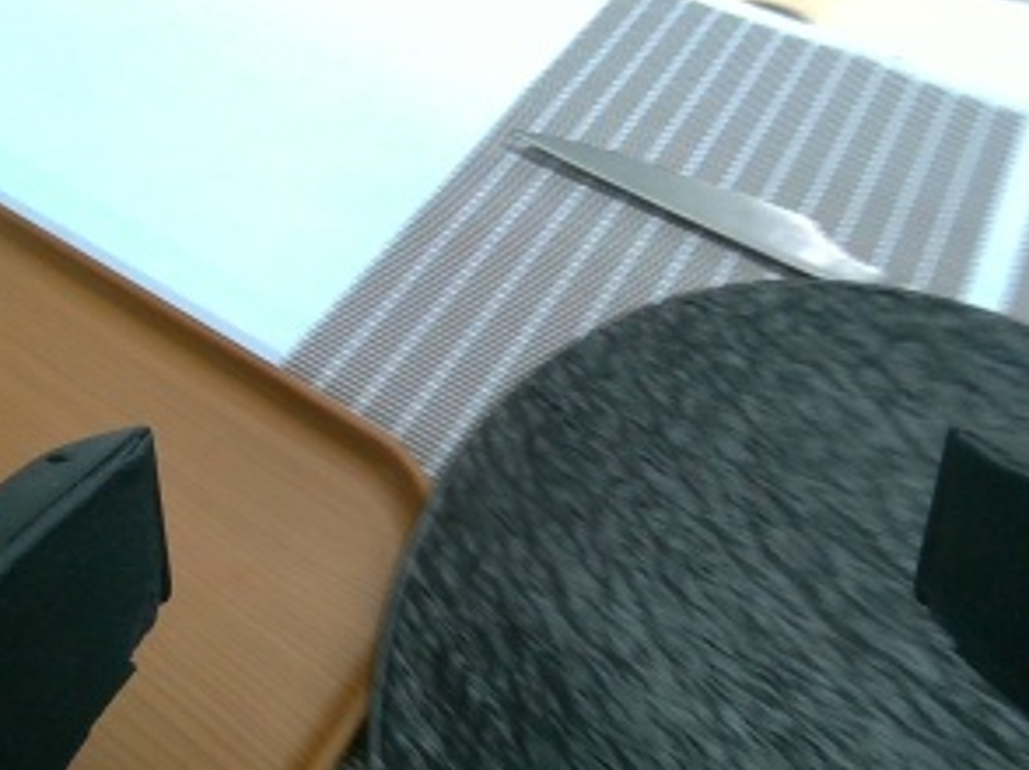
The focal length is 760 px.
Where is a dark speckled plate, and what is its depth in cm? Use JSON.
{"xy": [673, 659], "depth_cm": 15.5}
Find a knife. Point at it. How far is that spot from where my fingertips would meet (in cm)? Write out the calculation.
Where the fingertips would meet: at (528, 449), depth ≈ 11.2 cm
Knife: at (733, 215), depth ≈ 23.3 cm
Ahead = object depth - fingertip depth = 23.3 - 11.2 = 12.1 cm
Right of the fingertips ≈ 7.3 cm
Down from the fingertips ≈ -6.5 cm
Distance = √(ahead² + right² + down²) = √(12.1² + 7.3² + (-6.5)²) = 15.6 cm
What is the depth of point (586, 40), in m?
0.280
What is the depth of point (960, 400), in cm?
18.2
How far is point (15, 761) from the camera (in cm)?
6.4
